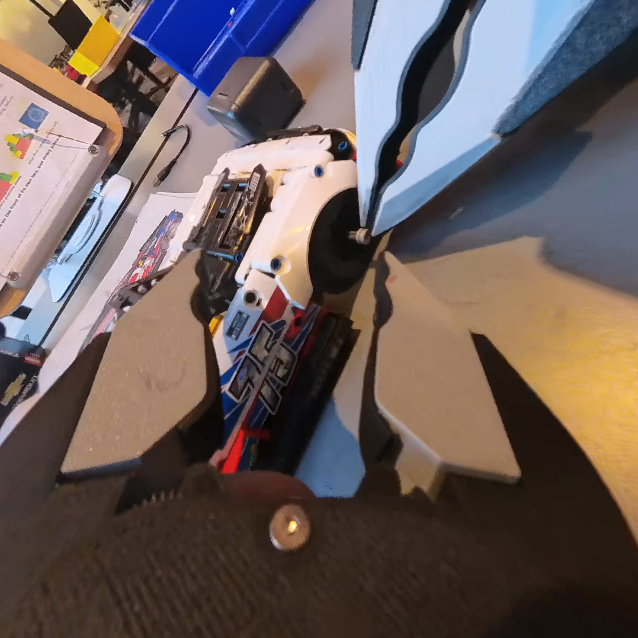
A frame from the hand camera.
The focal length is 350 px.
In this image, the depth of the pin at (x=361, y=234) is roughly 0.16 m.
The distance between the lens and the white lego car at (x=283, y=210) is 0.15 m.
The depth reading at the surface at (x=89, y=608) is 0.04 m.
